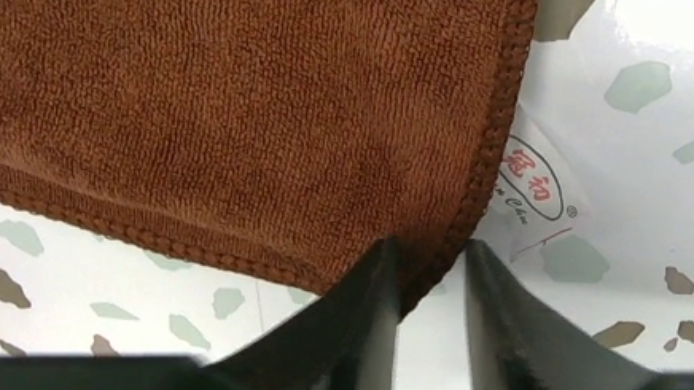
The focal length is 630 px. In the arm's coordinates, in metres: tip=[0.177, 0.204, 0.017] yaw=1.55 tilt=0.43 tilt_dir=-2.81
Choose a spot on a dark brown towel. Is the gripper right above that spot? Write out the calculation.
Dark brown towel: at (223, 19)
Spot straight below the gripper: (433, 245)
Error right in the picture ~ -0.045 m
Error up in the picture ~ 0.053 m
Picture right, in the arm's axes = (cos(yaw), sin(yaw)) = (cos(1.55), sin(1.55)) = (0.021, 1.000)
Picture up, in the arm's axes = (-sin(yaw), cos(yaw)) = (-1.000, 0.021)
Move = error right * picture right + error up * picture up = -0.045 * (0.021, 1.000) + 0.053 * (-1.000, 0.021) = (-0.054, -0.044) m
New position = tip + move = (0.177, 0.204) + (-0.054, -0.044) = (0.123, 0.160) m
Length of the move = sqrt((-0.054)**2 + (-0.044)**2) = 0.070 m
Lined up (within 0.02 m)? 0.070 >= 0.02, so no
